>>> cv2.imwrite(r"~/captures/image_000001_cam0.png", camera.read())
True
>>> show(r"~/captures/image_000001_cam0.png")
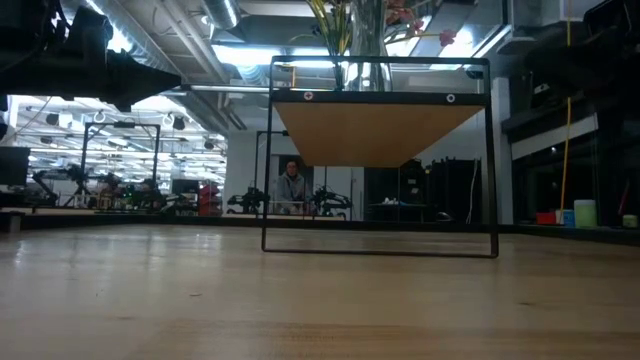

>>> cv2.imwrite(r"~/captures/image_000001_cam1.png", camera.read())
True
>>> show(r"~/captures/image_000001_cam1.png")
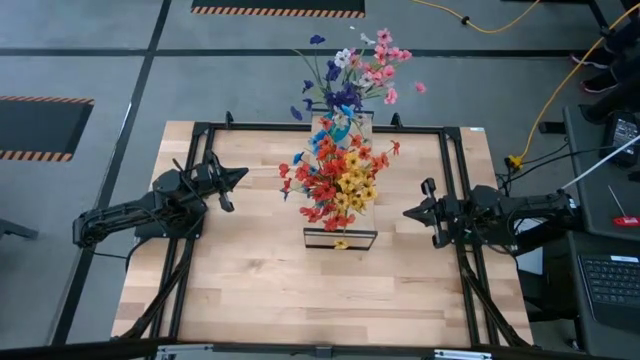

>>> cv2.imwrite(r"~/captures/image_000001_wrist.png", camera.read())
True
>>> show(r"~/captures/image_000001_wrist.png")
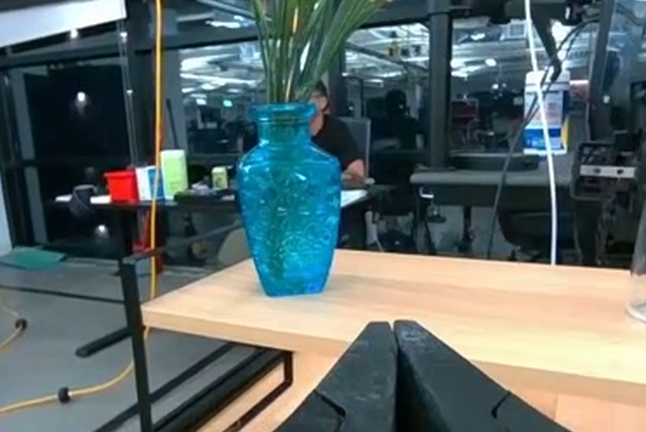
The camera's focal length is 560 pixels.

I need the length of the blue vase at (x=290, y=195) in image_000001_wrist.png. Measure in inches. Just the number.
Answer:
5.0
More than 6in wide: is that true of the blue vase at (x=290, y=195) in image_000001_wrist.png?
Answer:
Nope
